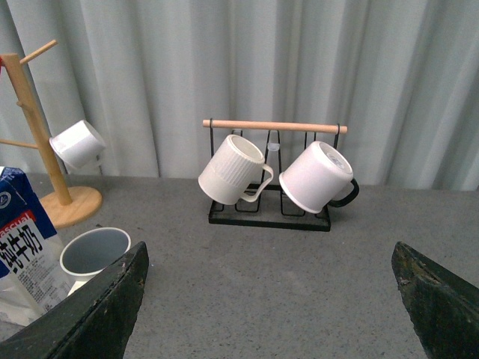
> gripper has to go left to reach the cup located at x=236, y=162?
Yes.
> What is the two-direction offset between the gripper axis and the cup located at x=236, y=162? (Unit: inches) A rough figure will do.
1 inch left, 5 inches down.
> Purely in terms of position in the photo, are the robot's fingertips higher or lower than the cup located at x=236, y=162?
In the photo, the robot's fingertips appear lower than the cup located at x=236, y=162.
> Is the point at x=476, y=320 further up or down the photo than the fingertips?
In the photo, the point at x=476, y=320 appears further down.
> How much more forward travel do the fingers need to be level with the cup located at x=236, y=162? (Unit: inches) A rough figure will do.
Roughly 14 inches.
